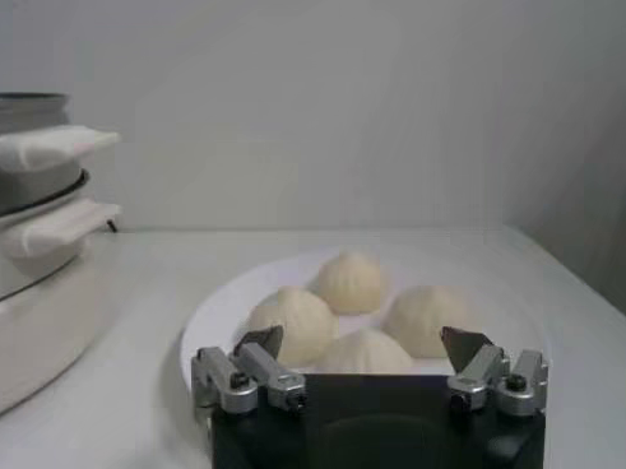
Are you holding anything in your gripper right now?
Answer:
No, my gripper is open and isn't holding anything.
The plate at (217, 329) vs the spot at pixel (144, 240), which is nearer the lens? Answer in a sentence.
Answer:
Of the plate at (217, 329) and the spot at pixel (144, 240), the shallower in depth is the plate at (217, 329).
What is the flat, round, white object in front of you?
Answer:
A plate
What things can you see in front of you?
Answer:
Four buns, a white plate, a stacked pot or steamer with handles, a white surface
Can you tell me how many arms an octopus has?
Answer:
An octopus has eight arms.
